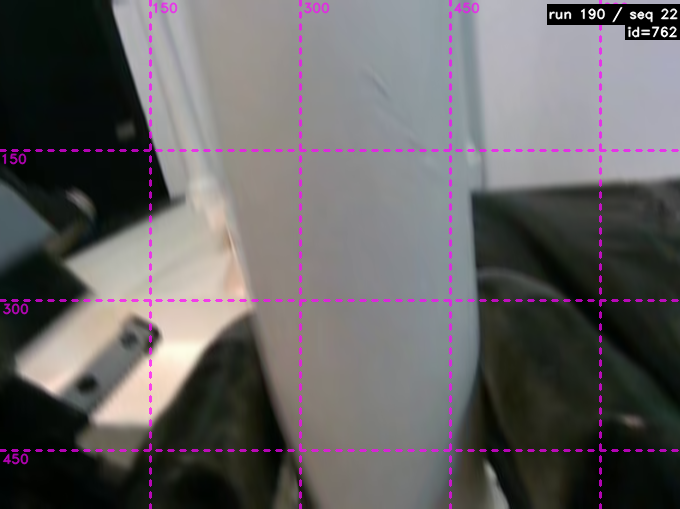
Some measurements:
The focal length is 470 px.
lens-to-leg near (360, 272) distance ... 2.3 inches
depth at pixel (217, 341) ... 2.6 inches
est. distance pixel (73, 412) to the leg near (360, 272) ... 4.2 inches
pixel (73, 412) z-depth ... 4.9 inches
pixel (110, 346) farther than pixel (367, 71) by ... 3.9 inches
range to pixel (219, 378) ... 2.4 inches
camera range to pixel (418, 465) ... 2.6 inches
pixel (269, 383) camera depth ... 2.6 inches
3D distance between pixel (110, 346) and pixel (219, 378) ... 4.5 inches
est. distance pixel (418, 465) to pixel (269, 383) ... 1.0 inches
